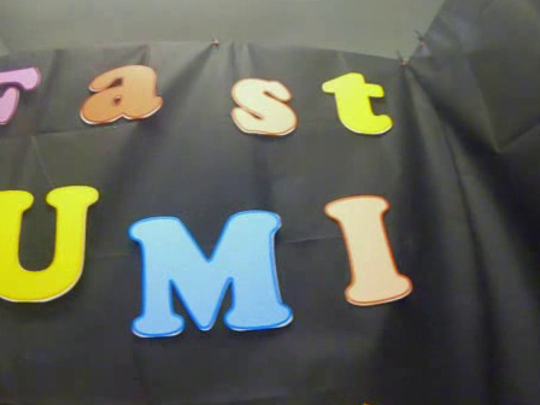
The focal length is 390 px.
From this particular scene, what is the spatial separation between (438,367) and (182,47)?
1.278 m

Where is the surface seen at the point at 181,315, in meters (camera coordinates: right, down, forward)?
(-0.190, 0.272, 0.796)

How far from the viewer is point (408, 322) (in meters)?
0.826

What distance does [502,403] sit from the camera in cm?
67.3

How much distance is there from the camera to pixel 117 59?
1.142 meters

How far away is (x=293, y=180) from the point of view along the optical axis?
97.3 cm

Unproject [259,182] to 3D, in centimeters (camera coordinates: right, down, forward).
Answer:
(-2.4, -5.6, 96.0)

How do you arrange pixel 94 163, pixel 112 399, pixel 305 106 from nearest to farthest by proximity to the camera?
pixel 112 399 < pixel 94 163 < pixel 305 106

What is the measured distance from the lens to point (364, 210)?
0.935 meters

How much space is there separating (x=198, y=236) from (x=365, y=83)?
71.6 centimetres

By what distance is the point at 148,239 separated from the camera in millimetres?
866

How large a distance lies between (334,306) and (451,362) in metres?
0.319

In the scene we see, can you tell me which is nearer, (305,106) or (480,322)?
(480,322)

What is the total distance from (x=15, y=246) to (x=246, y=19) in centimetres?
158.8

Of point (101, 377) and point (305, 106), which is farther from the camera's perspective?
point (305, 106)

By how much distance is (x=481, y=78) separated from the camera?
2.794 feet

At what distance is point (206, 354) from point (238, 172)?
1.624 ft

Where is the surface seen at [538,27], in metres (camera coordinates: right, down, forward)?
(0.601, -0.489, 0.657)

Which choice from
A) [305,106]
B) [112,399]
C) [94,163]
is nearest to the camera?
[112,399]

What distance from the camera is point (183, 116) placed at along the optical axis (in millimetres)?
1042

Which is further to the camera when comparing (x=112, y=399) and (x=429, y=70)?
(x=429, y=70)

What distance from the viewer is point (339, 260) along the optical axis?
0.883 metres

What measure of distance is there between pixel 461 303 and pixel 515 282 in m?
0.141
